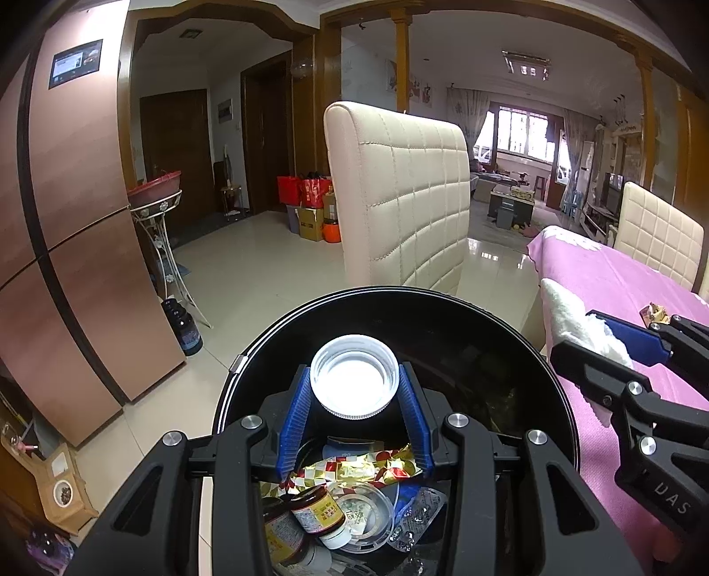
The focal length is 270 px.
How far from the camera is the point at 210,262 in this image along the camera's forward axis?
2122 mm

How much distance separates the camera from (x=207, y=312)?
1521mm

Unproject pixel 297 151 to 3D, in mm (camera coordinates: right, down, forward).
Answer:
(-562, -1453, 2323)

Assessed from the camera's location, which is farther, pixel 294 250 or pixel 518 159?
pixel 518 159

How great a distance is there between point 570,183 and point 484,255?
3.626 meters

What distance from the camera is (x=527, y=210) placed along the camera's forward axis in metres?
2.611

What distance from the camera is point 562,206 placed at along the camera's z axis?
3832mm

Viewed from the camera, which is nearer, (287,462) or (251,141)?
(287,462)

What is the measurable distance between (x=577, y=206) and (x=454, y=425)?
527.9cm

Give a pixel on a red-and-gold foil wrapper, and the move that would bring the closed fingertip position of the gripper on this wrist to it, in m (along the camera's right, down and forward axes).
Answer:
(355,470), offset (0.000, 0.155, 0.133)

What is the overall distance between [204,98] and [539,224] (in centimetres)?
494.3

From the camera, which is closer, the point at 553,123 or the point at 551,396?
the point at 551,396

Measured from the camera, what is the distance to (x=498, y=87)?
3353 millimetres

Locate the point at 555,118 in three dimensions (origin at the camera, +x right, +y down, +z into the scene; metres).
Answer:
(3.818, -3.479, 3.228)

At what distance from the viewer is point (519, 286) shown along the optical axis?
174.7 centimetres

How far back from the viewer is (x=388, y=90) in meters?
2.409

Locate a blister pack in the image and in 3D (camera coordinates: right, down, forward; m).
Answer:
[417,523], at (0.059, 0.212, 0.191)

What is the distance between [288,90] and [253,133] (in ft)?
3.105

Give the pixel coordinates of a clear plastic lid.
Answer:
[368,514]

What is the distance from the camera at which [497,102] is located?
146.88 inches
